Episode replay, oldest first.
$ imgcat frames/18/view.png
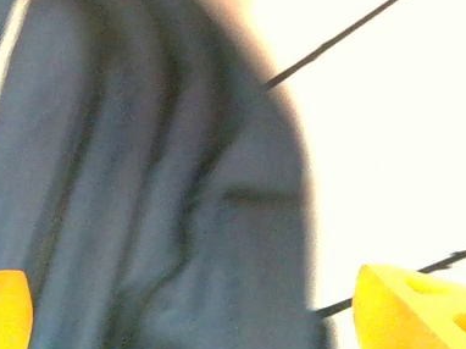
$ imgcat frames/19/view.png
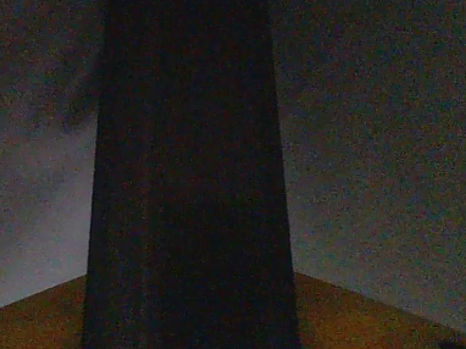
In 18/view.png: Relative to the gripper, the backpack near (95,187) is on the left.
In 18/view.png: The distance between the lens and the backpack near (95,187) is 0.193 m.
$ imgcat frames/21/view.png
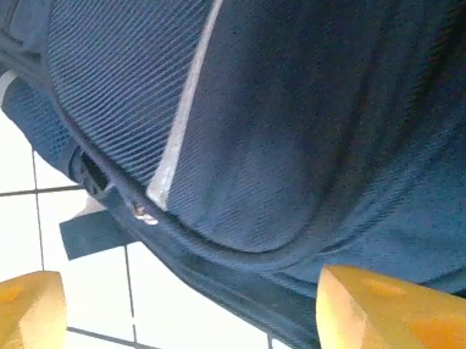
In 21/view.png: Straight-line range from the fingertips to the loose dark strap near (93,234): 0.234 m.
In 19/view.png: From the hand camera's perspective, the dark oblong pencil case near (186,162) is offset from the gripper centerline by 0.035 m up.
